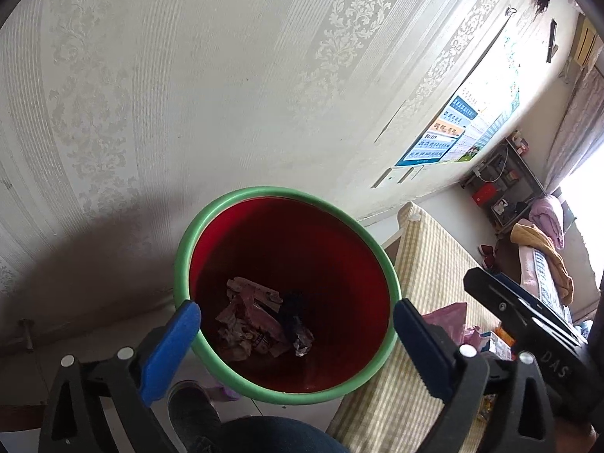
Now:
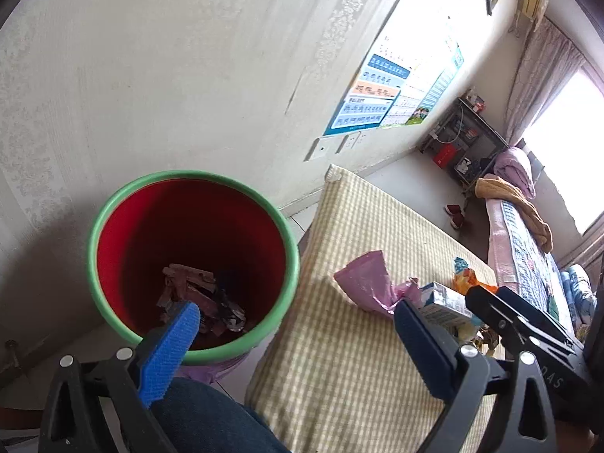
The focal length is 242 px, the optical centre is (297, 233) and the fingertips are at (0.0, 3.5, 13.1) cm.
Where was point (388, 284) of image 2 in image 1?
[462, 332]
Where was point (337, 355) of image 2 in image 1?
[412, 392]
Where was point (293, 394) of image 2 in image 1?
[376, 429]
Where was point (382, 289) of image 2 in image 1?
[458, 336]
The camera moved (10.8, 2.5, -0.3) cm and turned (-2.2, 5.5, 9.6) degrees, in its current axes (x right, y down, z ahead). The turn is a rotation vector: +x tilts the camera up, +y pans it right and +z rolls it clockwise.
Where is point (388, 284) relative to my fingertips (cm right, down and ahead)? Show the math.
Same point in image 1: (462, 332)
Lens distortion: too large to triangulate
Depth: about 28.8 cm
Right of the camera: about 11.5 cm
Down from the camera: about 6.5 cm
Offset = (right, down, depth) - fingertips = (11.5, 6.5, 28.8) - (0.0, 3.5, 13.1) = (11.5, 3.0, 15.7) cm
Is that point where the fingertips would close? no
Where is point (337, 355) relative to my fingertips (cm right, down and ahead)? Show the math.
Same point in image 1: (412, 392)
Lens distortion: too large to triangulate
Depth: about 25.9 cm
Right of the camera: about 4.8 cm
Down from the camera: about 14.6 cm
Offset = (right, down, depth) - fingertips = (4.8, 14.6, 25.9) - (0.0, 3.5, 13.1) = (4.8, 11.1, 12.8) cm
Is that point where the fingertips would close? no
